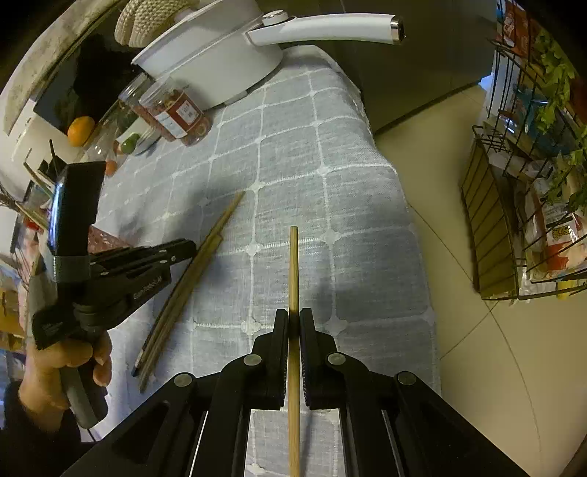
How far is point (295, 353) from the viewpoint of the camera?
108 millimetres

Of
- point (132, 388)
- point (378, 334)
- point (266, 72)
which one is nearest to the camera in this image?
point (378, 334)

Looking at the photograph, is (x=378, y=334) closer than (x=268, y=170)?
Yes

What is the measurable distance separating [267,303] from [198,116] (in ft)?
0.951

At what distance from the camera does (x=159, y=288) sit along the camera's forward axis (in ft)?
0.439

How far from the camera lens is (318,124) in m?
0.220

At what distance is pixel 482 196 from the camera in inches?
11.42

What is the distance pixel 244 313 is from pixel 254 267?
42 millimetres

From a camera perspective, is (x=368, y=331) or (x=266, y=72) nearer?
(x=368, y=331)

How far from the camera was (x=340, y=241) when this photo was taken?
177 millimetres

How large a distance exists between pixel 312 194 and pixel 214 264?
11.7 cm

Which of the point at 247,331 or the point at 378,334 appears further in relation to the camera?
the point at 247,331

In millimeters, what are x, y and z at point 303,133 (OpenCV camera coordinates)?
(9, -139, 224)

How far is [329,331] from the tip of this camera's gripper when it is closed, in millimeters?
42

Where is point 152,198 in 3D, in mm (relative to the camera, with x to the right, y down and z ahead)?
(-225, -94, 296)

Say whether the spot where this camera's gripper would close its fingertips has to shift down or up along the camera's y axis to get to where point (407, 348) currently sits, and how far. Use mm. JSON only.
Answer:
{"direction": "down", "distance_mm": 27}

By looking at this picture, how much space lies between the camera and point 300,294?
176 mm

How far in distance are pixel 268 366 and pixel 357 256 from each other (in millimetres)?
119

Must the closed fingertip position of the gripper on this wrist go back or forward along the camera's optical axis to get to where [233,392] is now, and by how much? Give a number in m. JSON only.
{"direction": "back", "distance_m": 0.073}

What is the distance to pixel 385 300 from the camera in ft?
0.500

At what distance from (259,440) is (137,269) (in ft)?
0.552

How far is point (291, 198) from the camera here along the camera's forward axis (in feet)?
0.675

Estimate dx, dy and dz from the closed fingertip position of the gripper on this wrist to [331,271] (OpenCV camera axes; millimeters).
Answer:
(27, -26, 44)

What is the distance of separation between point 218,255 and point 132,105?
31.6cm

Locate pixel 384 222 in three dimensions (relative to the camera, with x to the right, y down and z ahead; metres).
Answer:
(0.071, -0.029, 0.169)

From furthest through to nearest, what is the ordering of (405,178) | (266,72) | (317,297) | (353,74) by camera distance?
(405,178) > (353,74) > (266,72) > (317,297)

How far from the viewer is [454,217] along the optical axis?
42.9 centimetres
